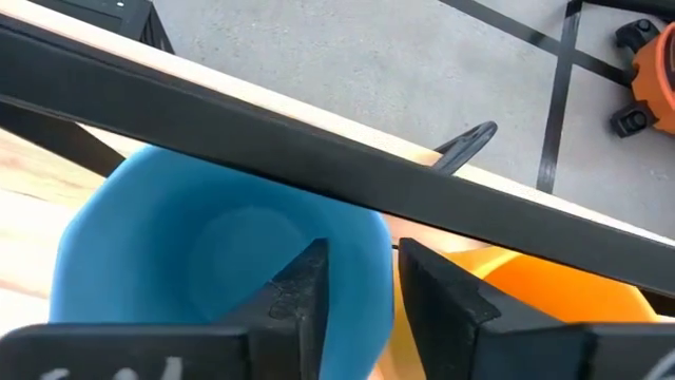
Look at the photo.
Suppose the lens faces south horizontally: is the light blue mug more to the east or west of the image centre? east
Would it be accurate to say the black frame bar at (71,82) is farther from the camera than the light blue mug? no
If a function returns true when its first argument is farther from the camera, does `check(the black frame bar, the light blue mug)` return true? no
